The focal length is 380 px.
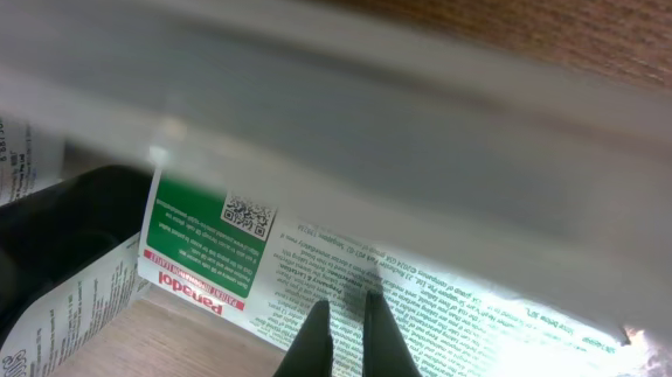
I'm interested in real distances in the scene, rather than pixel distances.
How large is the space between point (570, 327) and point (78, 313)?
4.80 inches

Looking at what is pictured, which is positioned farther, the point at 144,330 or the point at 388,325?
the point at 144,330

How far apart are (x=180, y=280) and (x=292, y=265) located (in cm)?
3.6

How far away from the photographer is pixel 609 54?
94 millimetres

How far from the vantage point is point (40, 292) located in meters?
0.087

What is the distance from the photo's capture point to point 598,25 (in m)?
0.093

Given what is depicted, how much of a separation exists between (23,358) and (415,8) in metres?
0.129

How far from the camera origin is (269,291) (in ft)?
0.329

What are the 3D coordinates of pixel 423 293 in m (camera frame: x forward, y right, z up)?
(0.090, 0.021, -0.025)

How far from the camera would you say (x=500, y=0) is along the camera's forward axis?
97 millimetres

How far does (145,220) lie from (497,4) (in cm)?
11.0

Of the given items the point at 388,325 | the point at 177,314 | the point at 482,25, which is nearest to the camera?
the point at 388,325

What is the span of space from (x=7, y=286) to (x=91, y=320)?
28mm

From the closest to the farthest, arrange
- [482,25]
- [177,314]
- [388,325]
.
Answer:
[388,325] → [482,25] → [177,314]

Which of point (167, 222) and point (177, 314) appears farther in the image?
point (177, 314)

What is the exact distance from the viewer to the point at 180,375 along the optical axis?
17.6 cm

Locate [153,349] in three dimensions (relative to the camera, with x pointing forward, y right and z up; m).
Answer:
(0.175, -0.085, -0.075)

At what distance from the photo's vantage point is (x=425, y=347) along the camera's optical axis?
9.4 cm

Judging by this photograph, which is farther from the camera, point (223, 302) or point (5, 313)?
point (223, 302)

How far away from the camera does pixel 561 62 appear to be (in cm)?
9.7

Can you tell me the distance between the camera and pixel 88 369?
0.635 feet

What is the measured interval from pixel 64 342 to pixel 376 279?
84mm

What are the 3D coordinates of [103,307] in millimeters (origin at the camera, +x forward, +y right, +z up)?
(110, -68, -35)
